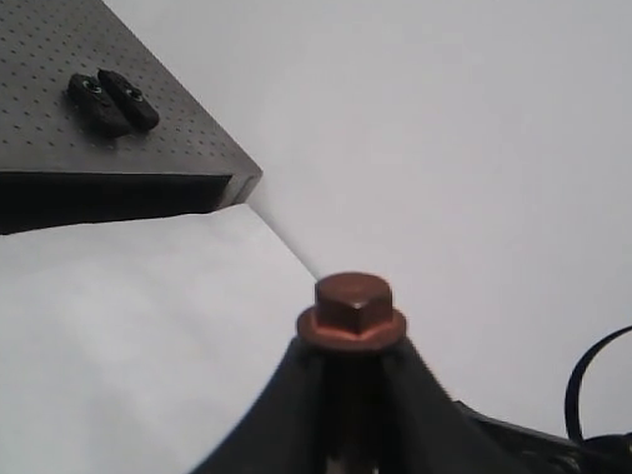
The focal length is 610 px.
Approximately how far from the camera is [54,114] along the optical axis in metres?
0.691

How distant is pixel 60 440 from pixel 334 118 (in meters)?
0.488

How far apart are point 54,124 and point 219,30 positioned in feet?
0.976

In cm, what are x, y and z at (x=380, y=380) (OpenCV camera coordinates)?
(1.1, 2.3, 10.1)

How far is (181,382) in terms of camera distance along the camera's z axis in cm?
58.7

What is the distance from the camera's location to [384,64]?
740 mm

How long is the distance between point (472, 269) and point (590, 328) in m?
0.140

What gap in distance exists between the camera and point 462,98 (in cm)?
69.3

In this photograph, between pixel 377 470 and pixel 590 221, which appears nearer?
pixel 377 470

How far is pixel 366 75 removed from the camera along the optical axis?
0.756m

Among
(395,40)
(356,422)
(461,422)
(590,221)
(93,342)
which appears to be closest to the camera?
(461,422)

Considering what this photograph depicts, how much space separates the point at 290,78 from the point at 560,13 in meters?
0.348

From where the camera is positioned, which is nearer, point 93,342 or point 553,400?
point 93,342

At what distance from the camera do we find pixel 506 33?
2.145ft

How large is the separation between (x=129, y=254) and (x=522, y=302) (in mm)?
440

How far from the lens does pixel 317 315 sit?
10.9 centimetres

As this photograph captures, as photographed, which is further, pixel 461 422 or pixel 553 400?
pixel 553 400

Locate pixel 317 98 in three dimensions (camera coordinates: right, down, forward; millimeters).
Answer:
(2, -181, 800)

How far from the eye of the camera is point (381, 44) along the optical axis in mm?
737

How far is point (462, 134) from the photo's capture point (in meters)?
0.700

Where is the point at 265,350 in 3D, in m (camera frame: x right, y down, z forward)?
(-0.056, 0.126, 0.690)

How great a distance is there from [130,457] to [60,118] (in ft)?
1.258

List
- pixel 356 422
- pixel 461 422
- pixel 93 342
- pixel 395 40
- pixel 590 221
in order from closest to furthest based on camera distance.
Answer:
pixel 461 422, pixel 356 422, pixel 93 342, pixel 590 221, pixel 395 40
